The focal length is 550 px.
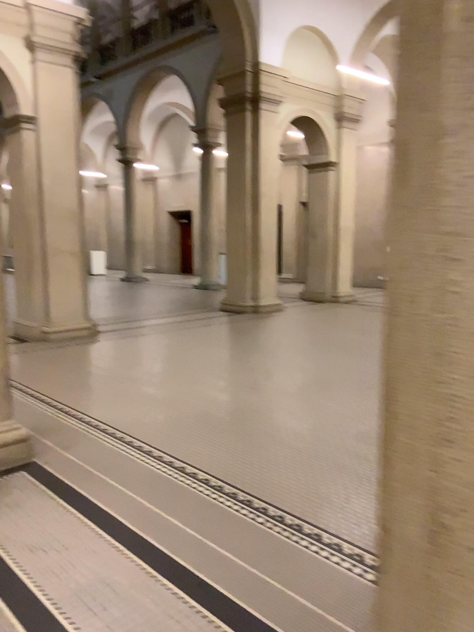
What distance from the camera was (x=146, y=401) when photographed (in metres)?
4.90

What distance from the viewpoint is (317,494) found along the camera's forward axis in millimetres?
3200

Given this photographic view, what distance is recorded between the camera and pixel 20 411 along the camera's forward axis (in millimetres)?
4670

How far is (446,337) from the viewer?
26.3 inches

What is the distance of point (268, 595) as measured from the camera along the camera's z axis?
7.57ft

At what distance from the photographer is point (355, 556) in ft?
8.40

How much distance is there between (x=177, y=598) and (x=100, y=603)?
1.04 ft

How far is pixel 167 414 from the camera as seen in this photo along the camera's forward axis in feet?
15.1

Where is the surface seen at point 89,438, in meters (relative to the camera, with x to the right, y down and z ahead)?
(-1.11, 0.92, 4.12)

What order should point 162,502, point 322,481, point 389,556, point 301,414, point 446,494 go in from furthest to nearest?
point 301,414, point 322,481, point 162,502, point 389,556, point 446,494

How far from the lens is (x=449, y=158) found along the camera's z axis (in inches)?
25.5

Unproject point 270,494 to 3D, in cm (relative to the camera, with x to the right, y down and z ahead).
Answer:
(20, 105, 321)

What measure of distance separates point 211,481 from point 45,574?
3.87ft

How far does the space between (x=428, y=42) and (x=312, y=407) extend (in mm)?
4128

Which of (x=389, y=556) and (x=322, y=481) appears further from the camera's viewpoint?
(x=322, y=481)

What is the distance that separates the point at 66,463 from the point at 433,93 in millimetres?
3475

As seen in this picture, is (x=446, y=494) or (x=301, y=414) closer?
(x=446, y=494)

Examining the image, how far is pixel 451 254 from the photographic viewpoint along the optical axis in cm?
64

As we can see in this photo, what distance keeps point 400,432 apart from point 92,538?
228 cm

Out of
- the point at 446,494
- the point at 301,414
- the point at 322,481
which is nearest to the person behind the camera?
the point at 446,494

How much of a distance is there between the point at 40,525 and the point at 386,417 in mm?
2510

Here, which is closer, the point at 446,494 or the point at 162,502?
the point at 446,494

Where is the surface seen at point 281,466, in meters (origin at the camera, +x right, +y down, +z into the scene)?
(0.29, 0.99, 3.61)
